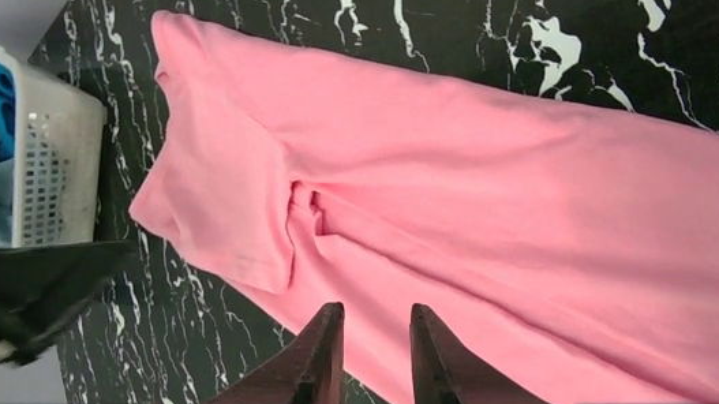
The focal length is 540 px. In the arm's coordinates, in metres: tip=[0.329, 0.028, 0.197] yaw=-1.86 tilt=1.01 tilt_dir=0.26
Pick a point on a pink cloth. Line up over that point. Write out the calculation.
Pink cloth: pixel (617, 257)
Where the gripper would land: (592, 260)
Gap right in the picture ≈ 0.013 m
Gap up in the picture ≈ 0.003 m
Picture right, in the arm's axes = (cos(yaw), sin(yaw)) = (cos(-1.86), sin(-1.86)) = (-0.285, -0.958)
Picture up, in the arm's axes = (-sin(yaw), cos(yaw)) = (0.958, -0.285)
Move = gap right × picture right + gap up × picture up = 0.013 × (-0.285, -0.958) + 0.003 × (0.958, -0.285) = (-0.001, -0.013) m
New position = tip + move = (0.329, 0.028) + (-0.001, -0.013) = (0.328, 0.015) m
Length of the move = √((-0.001)² + (-0.013)²) = 0.013 m
Lined up before the move (within 0.02 m)? 0.013 < 0.02, so yes
